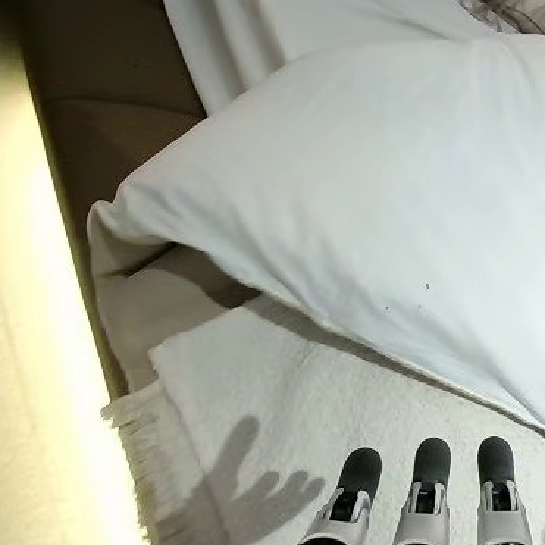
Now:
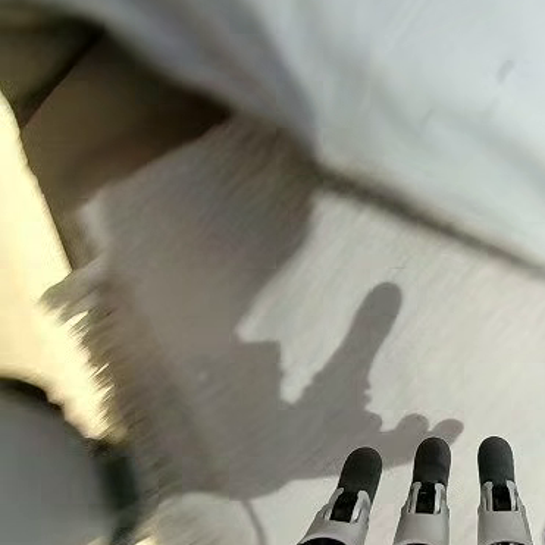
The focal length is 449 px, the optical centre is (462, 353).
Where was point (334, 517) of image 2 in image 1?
on the gripper
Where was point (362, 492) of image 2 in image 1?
on the gripper
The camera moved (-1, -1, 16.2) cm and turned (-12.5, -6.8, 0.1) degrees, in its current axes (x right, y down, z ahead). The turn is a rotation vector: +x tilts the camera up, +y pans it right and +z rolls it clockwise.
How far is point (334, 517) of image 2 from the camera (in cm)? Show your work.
In image 1: it moves with the camera, so can't triangulate
Estimated depth ≈ 12.4 cm
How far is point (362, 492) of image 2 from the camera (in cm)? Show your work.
In image 1: it moves with the camera, so can't triangulate
Estimated depth ≈ 13.6 cm
